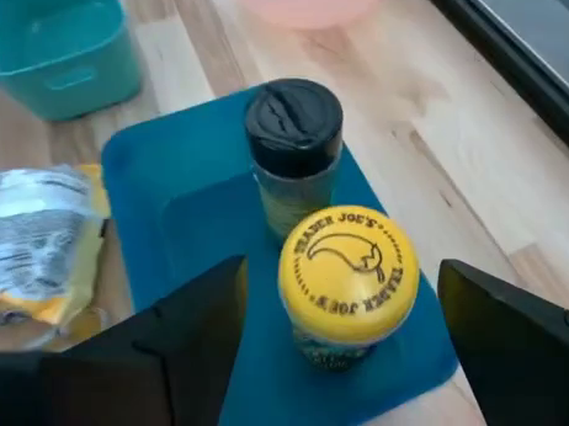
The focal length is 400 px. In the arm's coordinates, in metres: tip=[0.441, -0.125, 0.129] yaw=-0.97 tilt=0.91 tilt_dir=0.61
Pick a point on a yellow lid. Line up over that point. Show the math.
Yellow lid: at (350, 270)
Where the gripper would land: (343, 304)
Offset right in the picture ~ 0.003 m
Offset up in the picture ~ 0.011 m
Picture right, in the arm's axes = (cos(yaw), sin(yaw)) = (cos(-0.97), sin(-0.97)) = (0.565, -0.825)
Picture up, in the arm's axes = (-sin(yaw), cos(yaw)) = (0.825, 0.565)
Move = offset right * picture right + offset up * picture up = 0.003 * (0.565, -0.825) + 0.011 * (0.825, 0.565) = (0.011, 0.004) m
Target = tip + move = (0.441, -0.125) + (0.011, 0.004) = (0.452, -0.121) m
Distance to move = sqrt(0.011**2 + 0.004**2) = 0.012 m
Lined up before moving (within 0.02 m)? 0.012 < 0.02, so yes
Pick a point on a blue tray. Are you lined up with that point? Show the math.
Blue tray: at (182, 192)
Where the gripper would land: (343, 304)
Offset right in the picture ~ -0.101 m
Offset up in the picture ~ 0.114 m
Picture right, in the arm's axes = (cos(yaw), sin(yaw)) = (cos(-0.97), sin(-0.97)) = (0.565, -0.825)
Picture up, in the arm's axes = (-sin(yaw), cos(yaw)) = (0.825, 0.565)
Move = offset right * picture right + offset up * picture up = -0.101 * (0.565, -0.825) + 0.114 * (0.825, 0.565) = (0.037, 0.148) m
Target = tip + move = (0.441, -0.125) + (0.037, 0.148) = (0.478, 0.023) m
Distance to move = sqrt(0.037**2 + 0.148**2) = 0.153 m
Lined up (within 0.02 m)? 0.153 >= 0.02, so no
